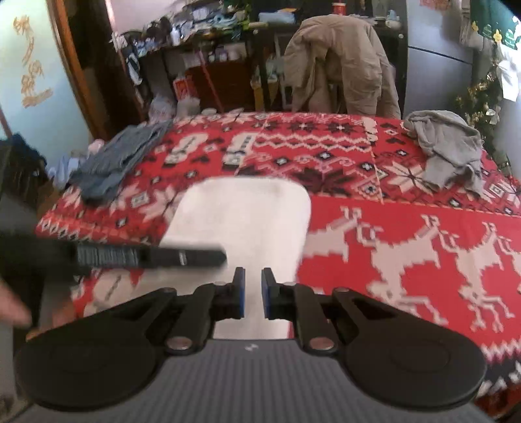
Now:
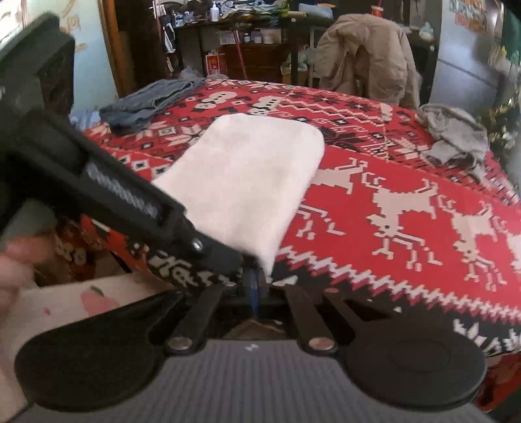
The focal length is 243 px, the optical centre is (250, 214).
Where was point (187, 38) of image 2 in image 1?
[152, 64]
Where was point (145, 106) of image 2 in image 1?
[114, 168]
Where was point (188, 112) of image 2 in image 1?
[159, 169]
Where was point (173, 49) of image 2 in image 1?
[139, 81]
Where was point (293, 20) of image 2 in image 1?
[255, 31]
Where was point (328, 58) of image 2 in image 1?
[297, 67]
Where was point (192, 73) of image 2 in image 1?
[162, 100]
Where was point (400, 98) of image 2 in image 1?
[377, 96]
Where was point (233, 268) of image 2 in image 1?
hidden
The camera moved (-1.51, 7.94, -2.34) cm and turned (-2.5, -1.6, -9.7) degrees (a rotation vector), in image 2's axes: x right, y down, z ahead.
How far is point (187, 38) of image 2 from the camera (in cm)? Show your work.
In image 1: (152, 64)
Lens distortion: too large to triangulate
Estimated depth ≈ 190.4 cm
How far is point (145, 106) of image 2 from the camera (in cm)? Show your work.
In image 1: (114, 168)
Lens distortion: too large to triangulate
Estimated depth ≈ 45.3 cm
